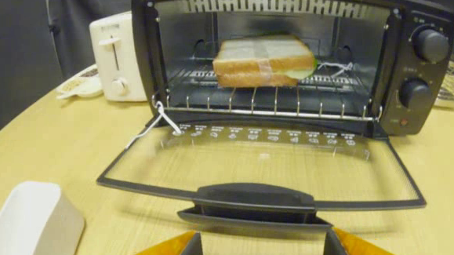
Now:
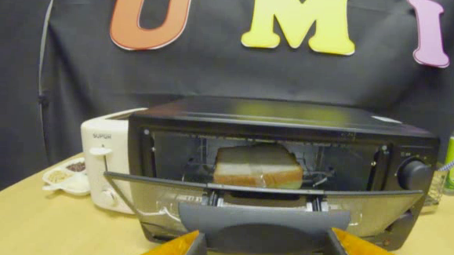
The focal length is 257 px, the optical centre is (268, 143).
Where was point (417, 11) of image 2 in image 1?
out of view
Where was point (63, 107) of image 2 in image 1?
[74, 30]
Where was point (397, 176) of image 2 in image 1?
[411, 42]
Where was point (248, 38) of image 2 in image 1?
out of view
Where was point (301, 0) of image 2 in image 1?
out of view
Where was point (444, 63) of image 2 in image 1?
out of view
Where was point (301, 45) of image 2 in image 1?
out of view
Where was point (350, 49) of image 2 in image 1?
out of view
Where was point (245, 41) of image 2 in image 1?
out of view
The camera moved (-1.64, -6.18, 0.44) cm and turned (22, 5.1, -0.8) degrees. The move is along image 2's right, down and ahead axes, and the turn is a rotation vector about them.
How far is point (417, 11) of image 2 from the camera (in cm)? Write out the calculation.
Match in image 1: out of view, so can't triangulate
Estimated depth ≈ 67.8 cm
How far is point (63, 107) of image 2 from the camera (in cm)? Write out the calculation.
Match in image 1: (74, 30)
Lens distortion: too large to triangulate
Estimated depth ≈ 66.5 cm
